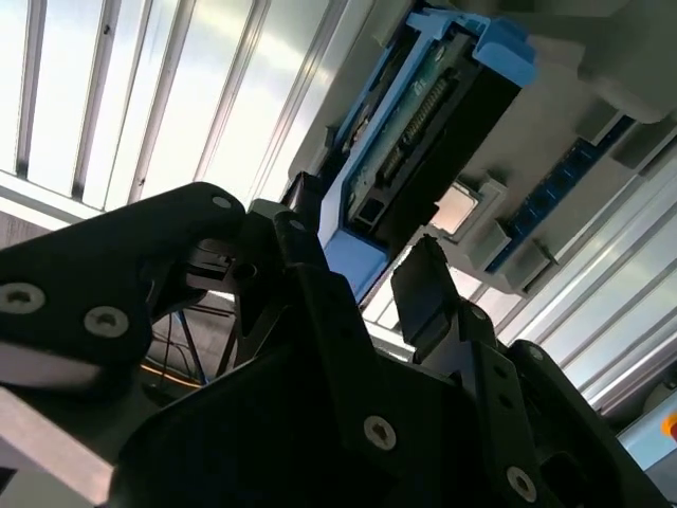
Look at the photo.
A string stretched from the surface at (x=199, y=344) to the surface at (x=272, y=88) would measure 141.2 cm.
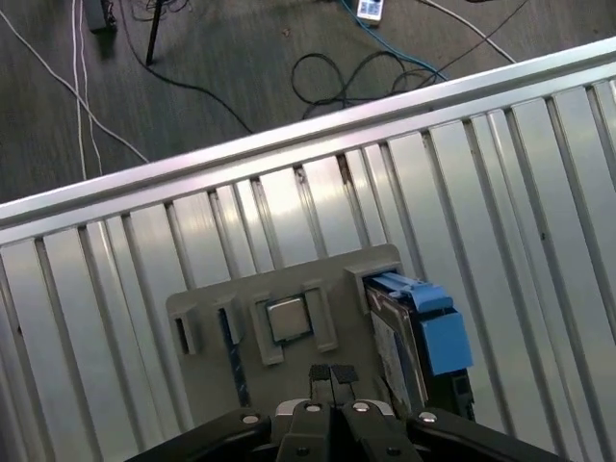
A string stretched from the surface at (x=211, y=237) to the surface at (x=136, y=234) would measure 6.7 cm.
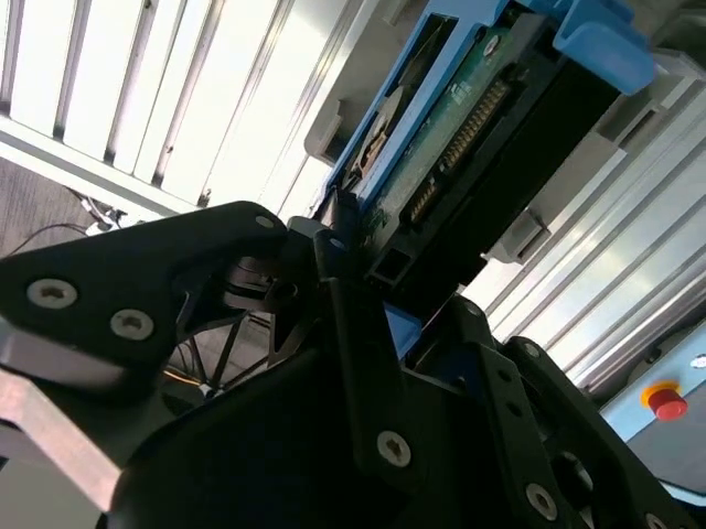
A string stretched from the surface at (x=469, y=33) to the surface at (x=642, y=114) would measure 24.0 cm.
